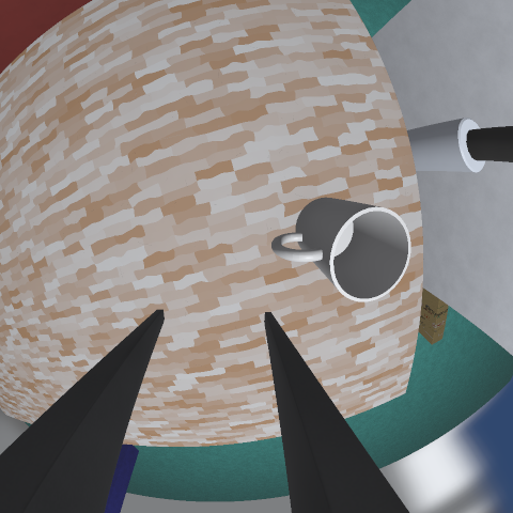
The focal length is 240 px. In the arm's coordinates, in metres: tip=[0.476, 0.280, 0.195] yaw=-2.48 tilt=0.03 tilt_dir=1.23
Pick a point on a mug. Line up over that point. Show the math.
Mug: pixel (358, 250)
Spot straight below the gripper: (227, 243)
Offset right in the image ≈ 0.151 m
Offset up in the image ≈ 0.004 m
Image right, in the arm's axes = (cos(yaw), sin(yaw)) = (cos(-2.48), sin(-2.48)) = (-0.789, -0.614)
Image up, in the arm's axes = (-sin(yaw), cos(yaw)) = (0.614, -0.789)
Move = offset right × image right + offset up × image up = 0.151 × (-0.789, -0.614) + 0.004 × (0.614, -0.789) = (-0.117, -0.096) m
Target = tip + move = (0.476, 0.280) + (-0.117, -0.096) = (0.359, 0.184) m
Distance to move = √((-0.117)² + (-0.096)²) = 0.151 m
Lined up to begin with (within 0.02 m)? 0.151 ≥ 0.02, so no
